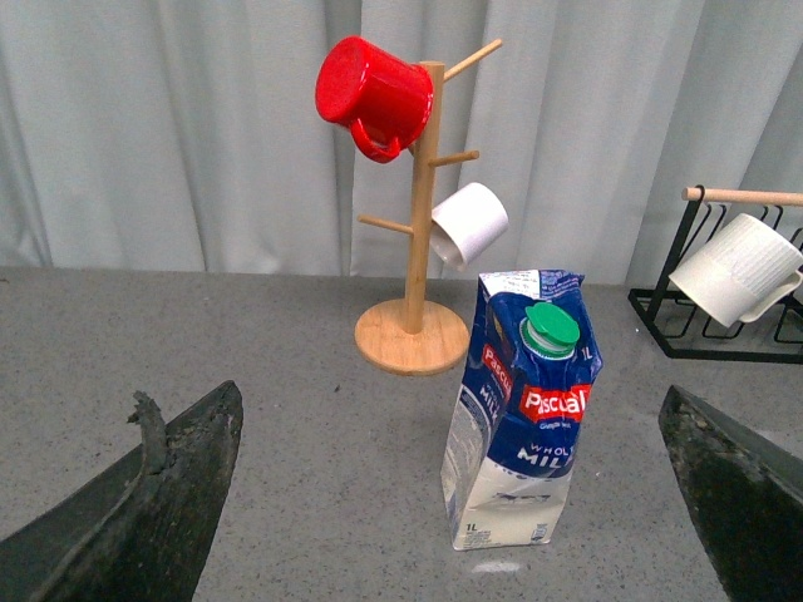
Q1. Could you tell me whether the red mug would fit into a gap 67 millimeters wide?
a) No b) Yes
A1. a)

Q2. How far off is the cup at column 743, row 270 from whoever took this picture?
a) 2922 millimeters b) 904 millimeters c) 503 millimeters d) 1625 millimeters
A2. c)

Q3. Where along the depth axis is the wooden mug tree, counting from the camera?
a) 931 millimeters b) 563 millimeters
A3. b)

